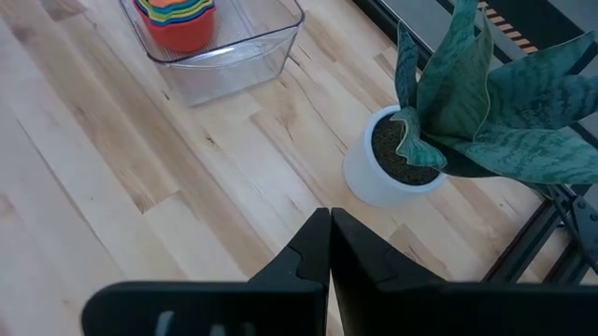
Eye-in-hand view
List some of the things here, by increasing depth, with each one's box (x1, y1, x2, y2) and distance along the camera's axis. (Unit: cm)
- potted snake plant: [344, 0, 598, 207]; 20.4 cm
- colorful plastic cup: [132, 0, 216, 52]; 36.0 cm
- clear plastic bin: [119, 0, 305, 106]; 40.8 cm

